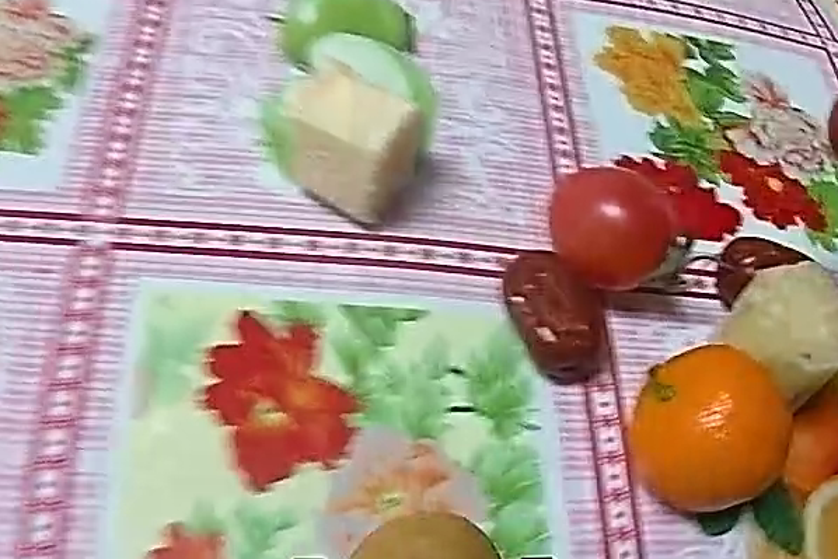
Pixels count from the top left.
- If the photo were rotated 360 degrees, which side would the tomato near (614, 224) end up on, right or left?
= right
- Is it true that the tomato near (614, 224) is anywhere but the left half of the image?
= yes
